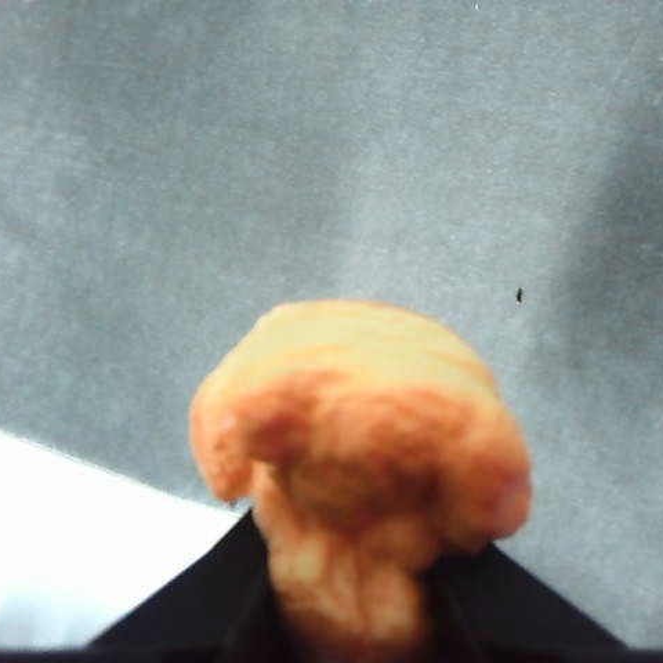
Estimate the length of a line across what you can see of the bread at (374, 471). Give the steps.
Physical size ~ 4.5 cm
Endpoints: (276, 306), (429, 562)
Size in the image = sqrt((429 - 276)**2 + (562 - 306)**2) = 298 px
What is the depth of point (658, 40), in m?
0.234
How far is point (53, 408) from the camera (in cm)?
33.2
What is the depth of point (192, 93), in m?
0.297
